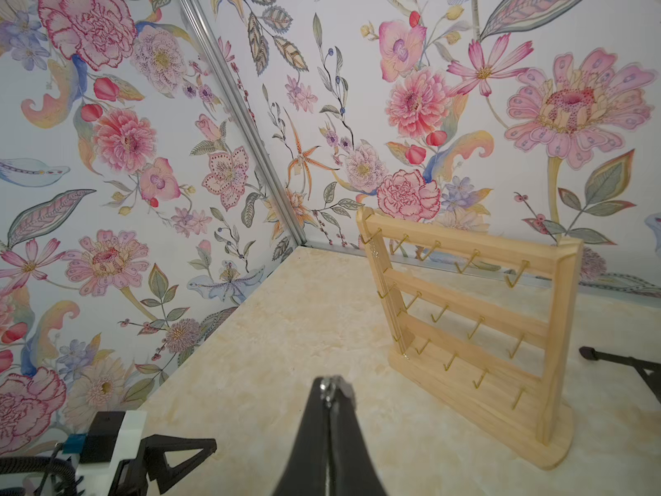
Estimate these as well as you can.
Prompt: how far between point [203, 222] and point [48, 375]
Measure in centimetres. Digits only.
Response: 43.1

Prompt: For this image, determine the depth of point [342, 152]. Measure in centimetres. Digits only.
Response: 66.5

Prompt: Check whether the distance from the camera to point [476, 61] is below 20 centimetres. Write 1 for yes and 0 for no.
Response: 0

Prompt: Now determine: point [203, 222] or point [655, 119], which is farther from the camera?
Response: point [203, 222]

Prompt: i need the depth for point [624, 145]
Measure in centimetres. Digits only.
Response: 36.8

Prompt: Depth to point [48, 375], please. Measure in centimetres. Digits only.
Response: 57.1

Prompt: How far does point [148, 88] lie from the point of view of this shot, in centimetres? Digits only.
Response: 63.1

